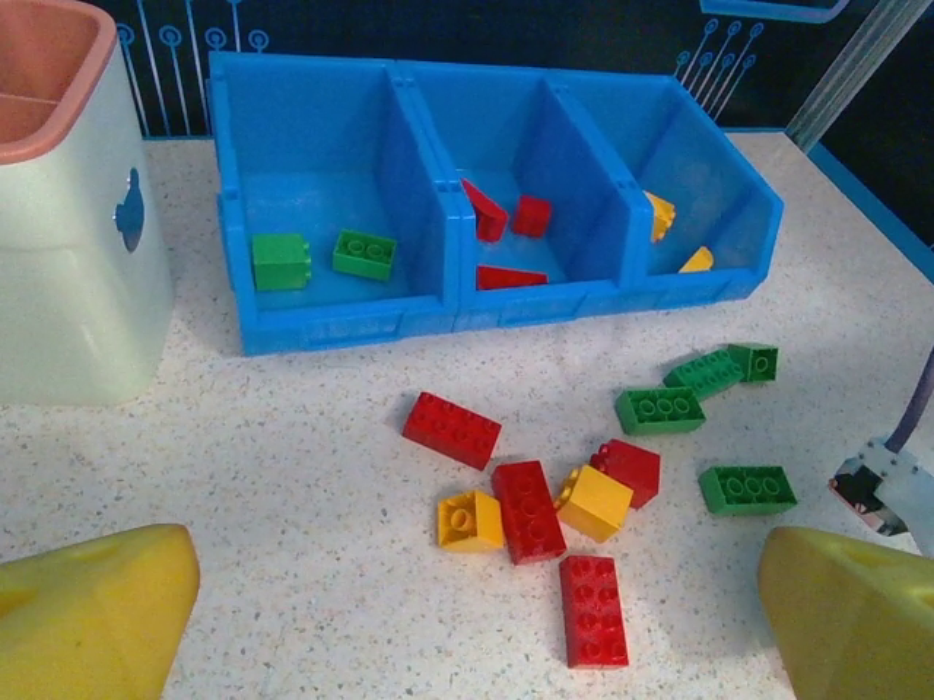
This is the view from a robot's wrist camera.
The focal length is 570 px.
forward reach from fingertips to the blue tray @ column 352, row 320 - 290 millimetres.
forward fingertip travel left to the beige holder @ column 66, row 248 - 188 millimetres.
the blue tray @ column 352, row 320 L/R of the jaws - Left.
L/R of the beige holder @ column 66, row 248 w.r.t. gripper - Left.
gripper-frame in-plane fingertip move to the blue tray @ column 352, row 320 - 86 millimetres to the left, 87 millimetres down.
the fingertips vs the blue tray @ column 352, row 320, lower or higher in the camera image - Lower.
